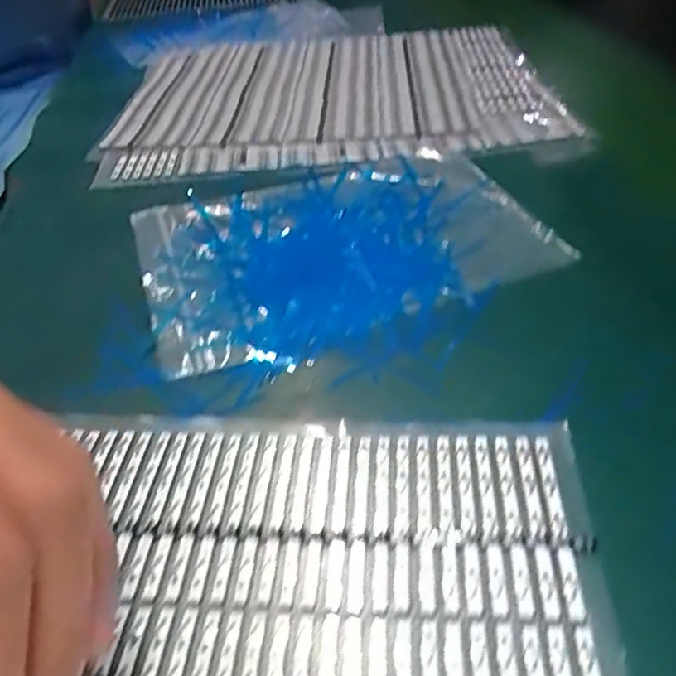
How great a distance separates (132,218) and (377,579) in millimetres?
240

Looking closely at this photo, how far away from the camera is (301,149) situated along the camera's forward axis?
0.388m

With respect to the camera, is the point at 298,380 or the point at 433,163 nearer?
the point at 298,380

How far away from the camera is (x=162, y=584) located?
0.584 feet

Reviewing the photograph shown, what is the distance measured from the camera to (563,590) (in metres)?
0.168

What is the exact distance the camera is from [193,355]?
0.247m

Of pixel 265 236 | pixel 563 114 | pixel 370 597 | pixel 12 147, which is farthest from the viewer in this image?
pixel 12 147

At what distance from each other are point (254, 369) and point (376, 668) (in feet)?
0.389

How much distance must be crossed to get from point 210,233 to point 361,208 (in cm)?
8.1

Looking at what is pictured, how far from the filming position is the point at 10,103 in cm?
74.6

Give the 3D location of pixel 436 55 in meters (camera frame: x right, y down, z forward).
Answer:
(0.083, -0.237, 0.513)

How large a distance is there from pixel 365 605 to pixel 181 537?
2.38 inches

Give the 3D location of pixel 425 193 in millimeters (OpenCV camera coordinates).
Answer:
(48, -80, 338)

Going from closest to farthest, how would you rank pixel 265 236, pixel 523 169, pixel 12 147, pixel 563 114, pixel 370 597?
pixel 370 597
pixel 265 236
pixel 523 169
pixel 563 114
pixel 12 147

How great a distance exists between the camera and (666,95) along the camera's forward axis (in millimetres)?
321

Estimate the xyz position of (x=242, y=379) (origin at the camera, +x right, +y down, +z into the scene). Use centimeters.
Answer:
(-3.7, 1.6, 23.8)

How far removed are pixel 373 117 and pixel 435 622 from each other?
0.345 meters

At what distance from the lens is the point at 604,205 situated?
0.356m

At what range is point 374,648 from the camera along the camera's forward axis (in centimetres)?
16.1

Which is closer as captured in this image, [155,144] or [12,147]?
[155,144]

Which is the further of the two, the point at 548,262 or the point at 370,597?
the point at 548,262

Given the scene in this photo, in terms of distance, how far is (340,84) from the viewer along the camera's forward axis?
0.465 meters

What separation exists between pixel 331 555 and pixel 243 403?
70 mm
